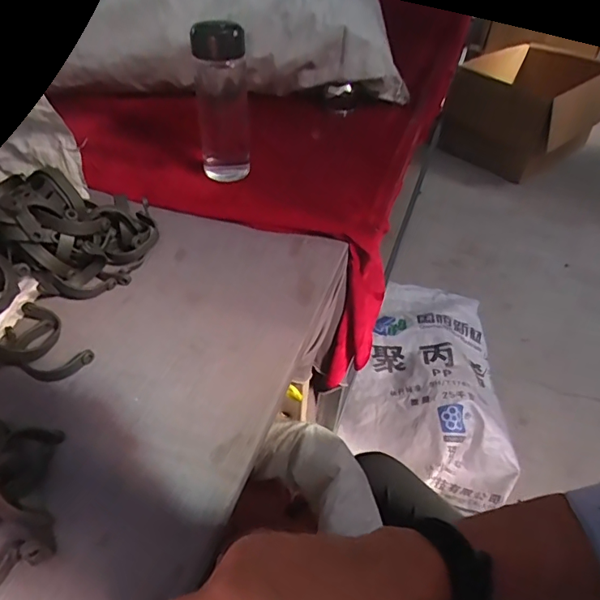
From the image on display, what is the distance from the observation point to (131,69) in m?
0.89

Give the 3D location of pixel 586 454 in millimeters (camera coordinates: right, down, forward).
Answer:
(733, 395, 1235)

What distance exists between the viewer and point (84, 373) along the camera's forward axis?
1.561ft

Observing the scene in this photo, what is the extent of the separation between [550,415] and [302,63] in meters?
1.10

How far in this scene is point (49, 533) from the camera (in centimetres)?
36.5

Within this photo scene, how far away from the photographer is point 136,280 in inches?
22.67

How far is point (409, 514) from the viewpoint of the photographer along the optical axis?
1.910ft

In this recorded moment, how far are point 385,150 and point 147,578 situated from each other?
2.356 ft

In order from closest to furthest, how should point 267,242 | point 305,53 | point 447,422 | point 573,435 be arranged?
point 267,242, point 305,53, point 447,422, point 573,435

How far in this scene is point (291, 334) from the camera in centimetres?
52.5

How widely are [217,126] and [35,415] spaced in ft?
1.50

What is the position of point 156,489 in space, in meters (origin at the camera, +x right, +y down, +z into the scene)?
(-0.117, 0.154, 0.393)

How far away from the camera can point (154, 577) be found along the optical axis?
1.149 ft

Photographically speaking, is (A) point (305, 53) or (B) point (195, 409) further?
(A) point (305, 53)

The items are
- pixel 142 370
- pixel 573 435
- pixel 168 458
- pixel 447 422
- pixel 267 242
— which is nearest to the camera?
pixel 168 458

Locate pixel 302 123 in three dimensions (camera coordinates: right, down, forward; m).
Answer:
(0.004, -0.335, 0.918)

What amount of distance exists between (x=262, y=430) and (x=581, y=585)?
0.26 metres

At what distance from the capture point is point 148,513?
37.8cm

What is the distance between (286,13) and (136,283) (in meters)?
0.61

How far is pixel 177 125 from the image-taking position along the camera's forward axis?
38.81 inches

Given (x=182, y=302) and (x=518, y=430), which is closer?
(x=182, y=302)

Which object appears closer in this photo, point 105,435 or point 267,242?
point 105,435

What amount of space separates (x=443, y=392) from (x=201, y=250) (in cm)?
78.4
